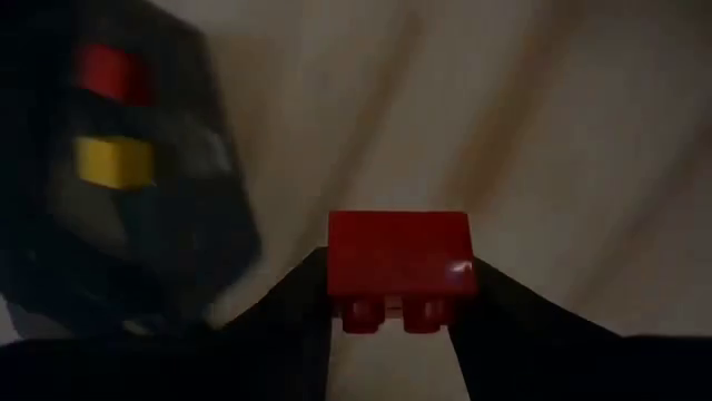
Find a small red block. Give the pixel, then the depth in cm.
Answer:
[401,255], 7.7 cm

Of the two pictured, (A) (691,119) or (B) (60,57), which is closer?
(A) (691,119)

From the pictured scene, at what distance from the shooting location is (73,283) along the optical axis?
0.28 metres

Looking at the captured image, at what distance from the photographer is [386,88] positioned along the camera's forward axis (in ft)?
0.67

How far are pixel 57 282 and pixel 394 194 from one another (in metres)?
0.29

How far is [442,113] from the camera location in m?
0.20

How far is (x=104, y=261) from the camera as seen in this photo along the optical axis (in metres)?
0.28

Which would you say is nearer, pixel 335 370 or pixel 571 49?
pixel 571 49

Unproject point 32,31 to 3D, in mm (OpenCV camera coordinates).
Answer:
(-236, -125, 259)

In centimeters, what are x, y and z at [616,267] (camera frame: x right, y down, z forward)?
(13.4, 3.3, 18.5)

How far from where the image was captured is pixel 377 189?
0.22 metres

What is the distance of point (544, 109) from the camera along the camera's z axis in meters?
0.18

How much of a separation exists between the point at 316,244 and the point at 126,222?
0.515 ft

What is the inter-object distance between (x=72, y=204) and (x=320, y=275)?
30.0cm

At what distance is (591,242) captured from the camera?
0.19m

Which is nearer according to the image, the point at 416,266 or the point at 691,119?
the point at 416,266

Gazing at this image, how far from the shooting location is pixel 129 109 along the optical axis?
0.26 m

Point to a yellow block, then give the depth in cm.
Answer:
[111,162], 22.9 cm

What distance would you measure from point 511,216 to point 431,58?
9.7cm
